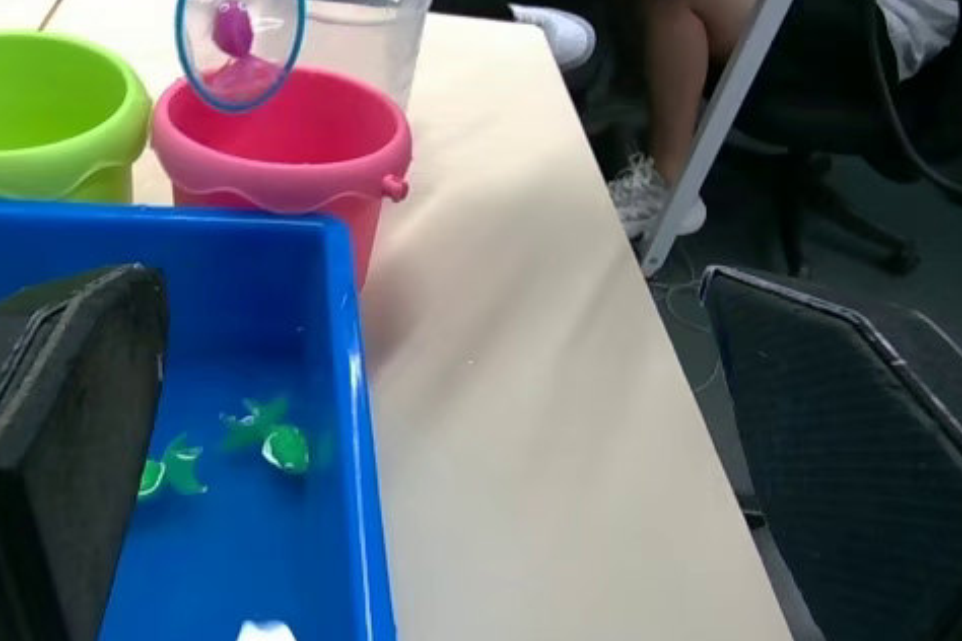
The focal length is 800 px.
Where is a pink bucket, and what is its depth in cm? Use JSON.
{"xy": [321, 140], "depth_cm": 38.5}
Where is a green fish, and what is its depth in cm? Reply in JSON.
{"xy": [175, 469], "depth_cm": 28.5}
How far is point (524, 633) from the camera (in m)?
0.273
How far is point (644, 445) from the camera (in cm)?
35.0
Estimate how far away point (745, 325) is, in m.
0.090
